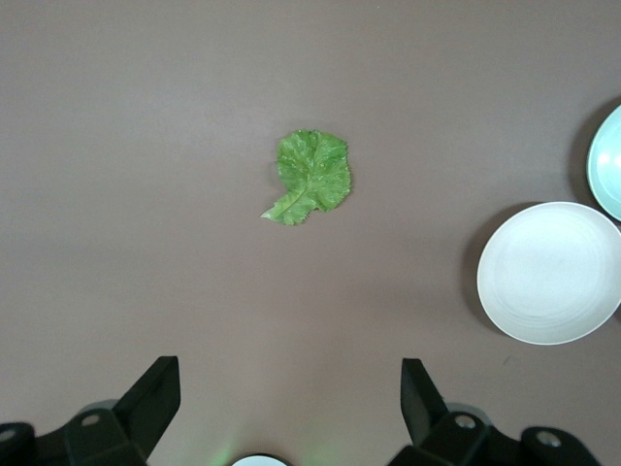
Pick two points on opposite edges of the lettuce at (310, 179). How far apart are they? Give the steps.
True span: about 14.3 cm
Edge pixels: (301, 222), (322, 132)
Span in pixels = sqrt((322 - 301)^2 + (222 - 132)^2) = 92 px
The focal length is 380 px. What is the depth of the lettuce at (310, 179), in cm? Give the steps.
Distance = focal length * true span / span in pixels = 380 * 14.3 / 92 = 59.1 cm
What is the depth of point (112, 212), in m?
0.622
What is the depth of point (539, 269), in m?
0.586
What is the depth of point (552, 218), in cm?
56.7
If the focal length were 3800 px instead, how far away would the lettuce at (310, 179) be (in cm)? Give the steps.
Distance = focal length * true span / span in pixels = 3800 * 14.3 / 92 = 590.7 cm
